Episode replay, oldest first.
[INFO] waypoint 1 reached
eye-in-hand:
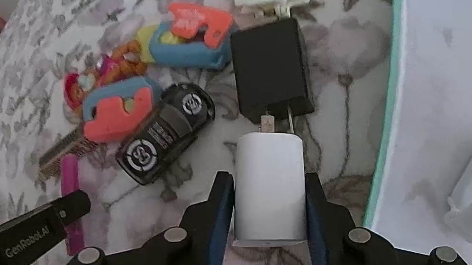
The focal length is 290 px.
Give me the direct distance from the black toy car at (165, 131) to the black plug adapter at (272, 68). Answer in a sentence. The Euclidean distance from the black toy car at (165, 131) to the black plug adapter at (272, 68) measures 7.0cm.
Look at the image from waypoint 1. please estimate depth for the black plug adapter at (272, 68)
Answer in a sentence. The black plug adapter at (272, 68) appears at a camera distance of 15.6cm.
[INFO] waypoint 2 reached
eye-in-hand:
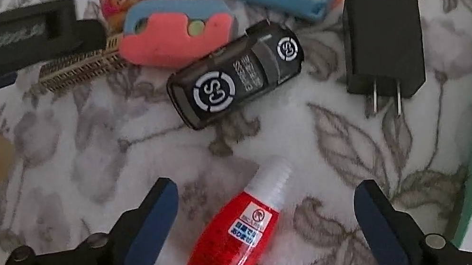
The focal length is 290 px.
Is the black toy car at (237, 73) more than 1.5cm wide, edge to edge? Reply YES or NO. YES
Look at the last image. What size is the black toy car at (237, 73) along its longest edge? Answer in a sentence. In the real world, the longest dimension of the black toy car at (237, 73) is about 7.1cm.
